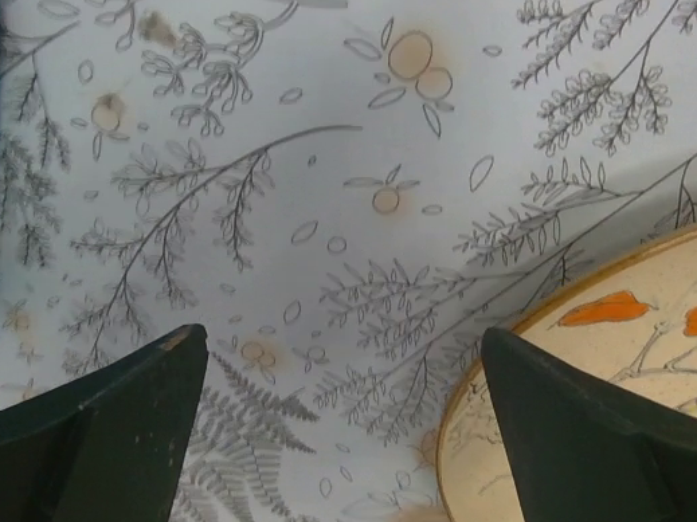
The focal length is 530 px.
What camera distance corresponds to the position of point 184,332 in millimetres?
136

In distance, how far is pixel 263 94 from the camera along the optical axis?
0.505 ft

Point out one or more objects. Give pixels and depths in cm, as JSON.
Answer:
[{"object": "tan plate", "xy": [657, 338], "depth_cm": 16.2}]

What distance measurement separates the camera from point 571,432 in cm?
9.3

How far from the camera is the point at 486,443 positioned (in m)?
0.182

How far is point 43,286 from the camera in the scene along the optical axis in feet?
0.640

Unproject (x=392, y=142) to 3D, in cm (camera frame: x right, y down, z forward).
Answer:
(1.3, -3.5, 15.6)

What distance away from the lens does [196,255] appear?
181mm

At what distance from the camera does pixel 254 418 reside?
21.3 cm

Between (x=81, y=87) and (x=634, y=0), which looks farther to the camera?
(x=81, y=87)

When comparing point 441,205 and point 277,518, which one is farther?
point 277,518

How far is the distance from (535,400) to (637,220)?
0.257 ft

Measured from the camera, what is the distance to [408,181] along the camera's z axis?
0.527ft

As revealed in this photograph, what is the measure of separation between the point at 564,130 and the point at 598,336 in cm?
6.4

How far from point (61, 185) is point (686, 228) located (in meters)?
0.187

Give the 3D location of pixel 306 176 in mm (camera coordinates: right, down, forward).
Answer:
(-13, -26, 164)

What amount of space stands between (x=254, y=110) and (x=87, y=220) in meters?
0.073

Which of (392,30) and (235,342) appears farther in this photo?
(235,342)
